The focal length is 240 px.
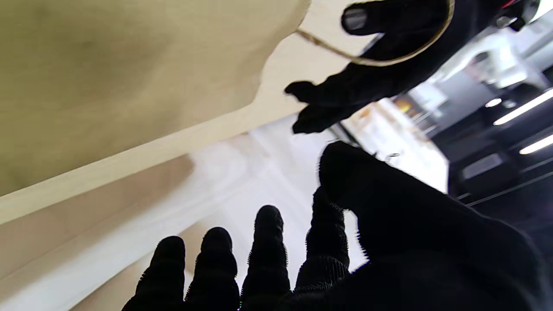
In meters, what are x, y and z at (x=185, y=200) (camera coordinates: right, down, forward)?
(-0.167, 0.088, 0.480)

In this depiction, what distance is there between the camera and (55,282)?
12.19 inches

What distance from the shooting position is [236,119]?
22.84 inches

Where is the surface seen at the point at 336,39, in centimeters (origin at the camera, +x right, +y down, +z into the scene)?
(16.2, -27.8, 55.3)

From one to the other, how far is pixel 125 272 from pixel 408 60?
45.2 centimetres

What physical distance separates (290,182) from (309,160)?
0.542 ft

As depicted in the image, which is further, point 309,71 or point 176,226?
point 309,71

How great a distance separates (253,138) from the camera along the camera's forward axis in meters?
0.742

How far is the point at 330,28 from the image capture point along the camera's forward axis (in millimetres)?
485

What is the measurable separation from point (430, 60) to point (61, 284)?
1.634ft

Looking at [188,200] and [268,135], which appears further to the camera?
[268,135]

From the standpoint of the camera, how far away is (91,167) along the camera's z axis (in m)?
0.349

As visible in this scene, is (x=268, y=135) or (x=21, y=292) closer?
(x=21, y=292)

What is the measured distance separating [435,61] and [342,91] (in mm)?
80

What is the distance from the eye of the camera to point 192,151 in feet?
1.876

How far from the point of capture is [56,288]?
1.005 ft

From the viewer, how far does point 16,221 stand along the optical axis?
0.328 metres

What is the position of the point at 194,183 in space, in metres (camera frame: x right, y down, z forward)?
(-0.160, 0.058, 0.518)

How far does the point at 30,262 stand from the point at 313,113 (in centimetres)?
41.4

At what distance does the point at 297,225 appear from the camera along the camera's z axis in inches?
23.51

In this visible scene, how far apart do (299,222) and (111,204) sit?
41.4 cm

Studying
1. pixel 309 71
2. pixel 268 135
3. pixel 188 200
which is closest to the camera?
pixel 188 200

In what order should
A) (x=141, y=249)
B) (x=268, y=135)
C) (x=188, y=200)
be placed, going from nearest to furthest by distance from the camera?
(x=141, y=249)
(x=188, y=200)
(x=268, y=135)
